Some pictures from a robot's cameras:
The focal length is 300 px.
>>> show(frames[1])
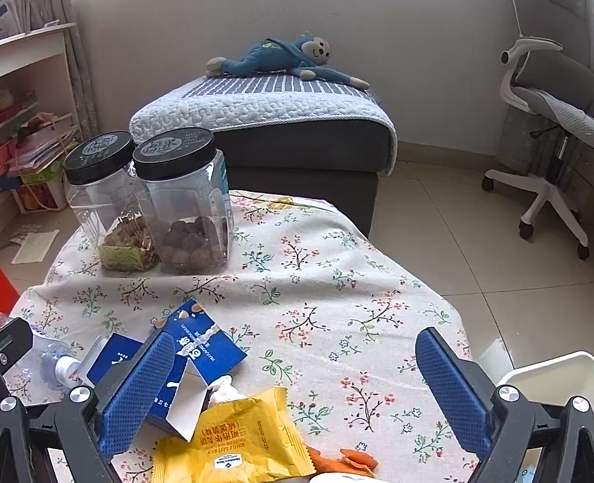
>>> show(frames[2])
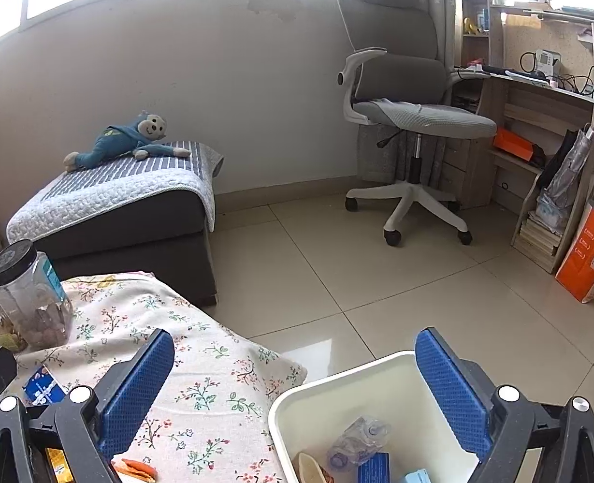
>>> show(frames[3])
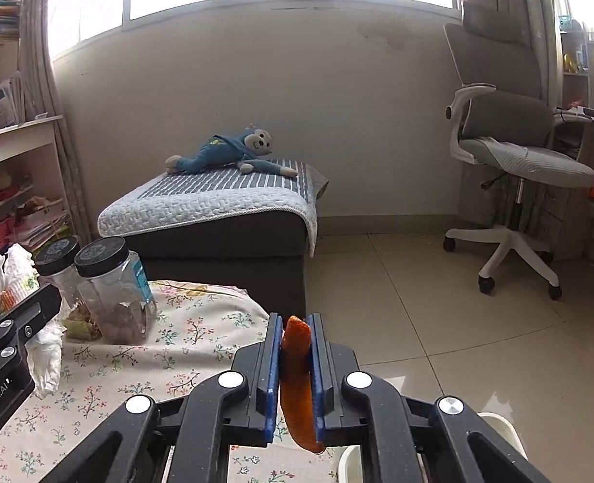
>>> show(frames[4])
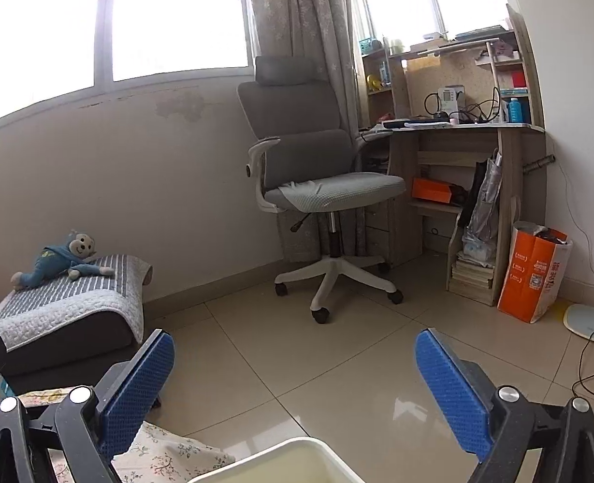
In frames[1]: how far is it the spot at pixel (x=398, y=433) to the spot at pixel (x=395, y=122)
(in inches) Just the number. 46.7
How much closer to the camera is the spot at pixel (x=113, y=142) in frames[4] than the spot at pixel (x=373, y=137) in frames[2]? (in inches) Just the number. 10.0
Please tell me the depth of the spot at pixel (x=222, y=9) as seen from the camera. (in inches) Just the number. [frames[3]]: 36.4
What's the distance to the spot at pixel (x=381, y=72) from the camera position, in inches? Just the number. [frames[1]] 39.4
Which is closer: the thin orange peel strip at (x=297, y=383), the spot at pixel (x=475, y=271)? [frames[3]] thin orange peel strip at (x=297, y=383)
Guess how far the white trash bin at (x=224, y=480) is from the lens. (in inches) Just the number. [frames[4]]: 11.8
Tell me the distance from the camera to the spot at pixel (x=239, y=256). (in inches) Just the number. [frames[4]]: 57.2
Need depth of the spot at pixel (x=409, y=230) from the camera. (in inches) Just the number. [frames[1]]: 33.6
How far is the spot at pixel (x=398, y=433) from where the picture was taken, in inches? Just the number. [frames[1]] 8.3
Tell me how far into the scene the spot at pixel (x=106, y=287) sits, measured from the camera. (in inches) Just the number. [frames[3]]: 14.4
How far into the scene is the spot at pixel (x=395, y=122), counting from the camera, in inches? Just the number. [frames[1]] 44.7
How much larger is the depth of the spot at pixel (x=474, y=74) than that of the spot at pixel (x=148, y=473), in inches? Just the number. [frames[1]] 30.6
